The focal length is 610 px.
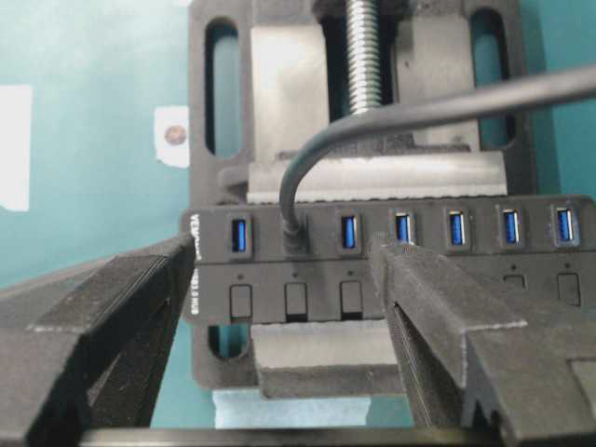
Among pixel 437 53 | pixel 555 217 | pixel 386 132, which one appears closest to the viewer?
pixel 386 132

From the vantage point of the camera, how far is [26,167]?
29.0 centimetres

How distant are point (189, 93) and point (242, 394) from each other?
0.143m

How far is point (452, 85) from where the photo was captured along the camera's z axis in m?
0.267

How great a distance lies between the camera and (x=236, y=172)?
275mm

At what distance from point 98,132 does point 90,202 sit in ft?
0.113

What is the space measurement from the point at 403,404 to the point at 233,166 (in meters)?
0.134

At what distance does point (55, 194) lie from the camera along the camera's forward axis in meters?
0.288

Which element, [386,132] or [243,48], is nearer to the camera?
[386,132]

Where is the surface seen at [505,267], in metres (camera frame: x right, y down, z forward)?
(0.079, 0.014, 0.228)

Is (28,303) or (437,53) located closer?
(28,303)

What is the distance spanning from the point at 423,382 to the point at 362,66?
6.28 inches

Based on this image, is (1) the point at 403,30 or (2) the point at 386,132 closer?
(2) the point at 386,132

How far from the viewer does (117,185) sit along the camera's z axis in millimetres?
289

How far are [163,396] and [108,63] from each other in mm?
162

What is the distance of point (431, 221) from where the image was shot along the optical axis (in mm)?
231

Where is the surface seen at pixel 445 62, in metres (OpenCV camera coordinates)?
(0.067, -0.075, 0.268)

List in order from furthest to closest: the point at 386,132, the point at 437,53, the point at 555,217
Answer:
the point at 437,53, the point at 555,217, the point at 386,132

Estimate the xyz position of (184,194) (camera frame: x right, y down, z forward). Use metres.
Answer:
(-0.053, -0.018, 0.288)

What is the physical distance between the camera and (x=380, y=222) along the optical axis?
9.07 inches

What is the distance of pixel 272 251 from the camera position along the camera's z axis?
8.98 inches

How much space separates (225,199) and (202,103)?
0.048 meters

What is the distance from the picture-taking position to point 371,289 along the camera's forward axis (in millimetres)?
226
